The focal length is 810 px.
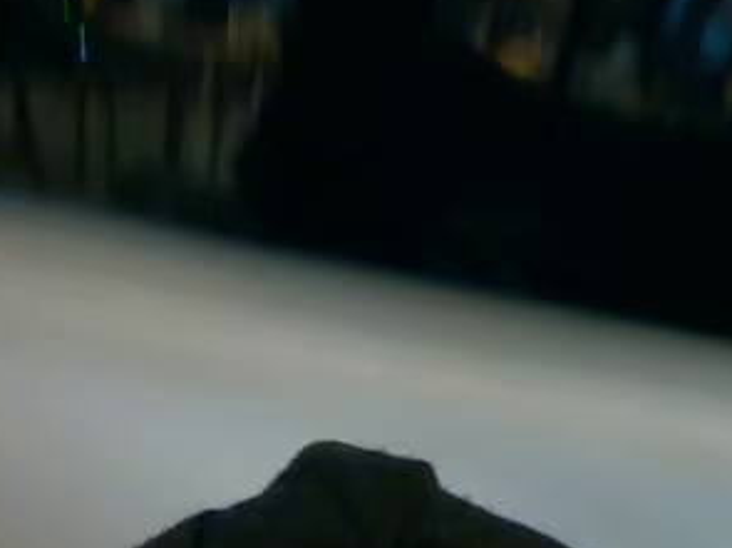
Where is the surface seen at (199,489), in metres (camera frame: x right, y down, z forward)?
(-0.075, 0.098, 0.366)

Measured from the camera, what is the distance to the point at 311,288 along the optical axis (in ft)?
1.183

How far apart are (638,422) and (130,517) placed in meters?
0.234

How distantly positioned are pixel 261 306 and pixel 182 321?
0.112 feet

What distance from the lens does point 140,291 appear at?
1.126 ft

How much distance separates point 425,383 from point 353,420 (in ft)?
0.117

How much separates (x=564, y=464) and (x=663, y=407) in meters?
0.051

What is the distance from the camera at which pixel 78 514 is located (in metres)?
0.373

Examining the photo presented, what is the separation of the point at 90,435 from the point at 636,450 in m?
0.241

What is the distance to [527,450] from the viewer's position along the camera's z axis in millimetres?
355

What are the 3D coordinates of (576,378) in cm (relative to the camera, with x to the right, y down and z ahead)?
(9.3, 4.6, 35.4)

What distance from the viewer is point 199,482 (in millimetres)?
365

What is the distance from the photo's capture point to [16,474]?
0.364m

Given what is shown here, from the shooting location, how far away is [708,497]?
1.201 ft

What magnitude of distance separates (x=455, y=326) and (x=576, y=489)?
0.093 m

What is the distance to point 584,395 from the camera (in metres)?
0.350

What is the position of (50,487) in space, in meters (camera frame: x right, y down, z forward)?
(-0.142, 0.097, 0.367)

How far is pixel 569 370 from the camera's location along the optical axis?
35.5cm
